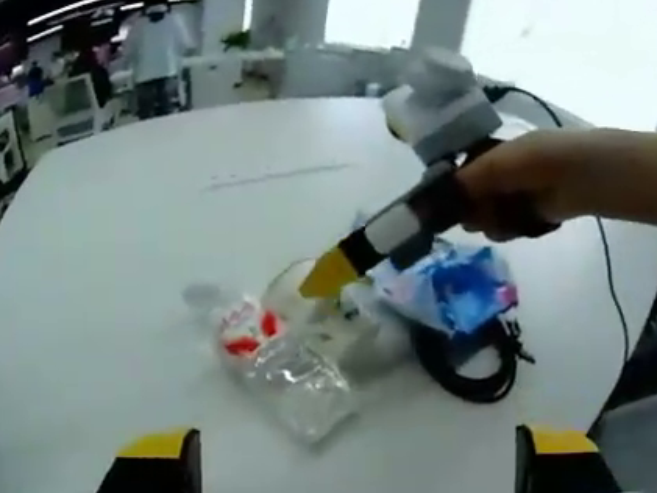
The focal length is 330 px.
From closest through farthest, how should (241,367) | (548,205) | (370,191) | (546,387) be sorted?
1. (548,205)
2. (241,367)
3. (546,387)
4. (370,191)

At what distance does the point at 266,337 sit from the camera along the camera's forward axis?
22.4 centimetres

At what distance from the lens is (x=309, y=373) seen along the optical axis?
8.66 inches

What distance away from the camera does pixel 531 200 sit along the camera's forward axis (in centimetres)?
18.5

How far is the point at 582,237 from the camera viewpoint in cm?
53.9

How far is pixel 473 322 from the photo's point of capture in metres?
0.278

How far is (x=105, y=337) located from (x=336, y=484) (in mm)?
256

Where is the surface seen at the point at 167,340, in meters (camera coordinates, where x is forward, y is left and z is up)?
(0.275, 0.152, -0.083)

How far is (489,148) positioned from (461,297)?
0.543ft

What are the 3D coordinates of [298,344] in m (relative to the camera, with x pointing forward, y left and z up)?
(0.231, 0.022, -0.070)

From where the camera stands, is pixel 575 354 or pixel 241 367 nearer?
pixel 241 367

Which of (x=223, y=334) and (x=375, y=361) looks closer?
(x=223, y=334)

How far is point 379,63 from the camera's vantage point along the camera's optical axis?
2238 mm

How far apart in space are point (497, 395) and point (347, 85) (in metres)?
2.323

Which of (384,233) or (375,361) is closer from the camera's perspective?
(384,233)

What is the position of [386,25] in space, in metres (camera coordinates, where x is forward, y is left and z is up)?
(3.020, -0.573, 2.455)

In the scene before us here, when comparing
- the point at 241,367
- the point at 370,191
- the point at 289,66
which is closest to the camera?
the point at 241,367

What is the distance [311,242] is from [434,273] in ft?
0.571

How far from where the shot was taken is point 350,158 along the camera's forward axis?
0.657 m

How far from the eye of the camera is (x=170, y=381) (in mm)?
243

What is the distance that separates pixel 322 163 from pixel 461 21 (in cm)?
270.3

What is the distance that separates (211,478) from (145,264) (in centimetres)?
26.3

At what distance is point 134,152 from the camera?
2.148 feet
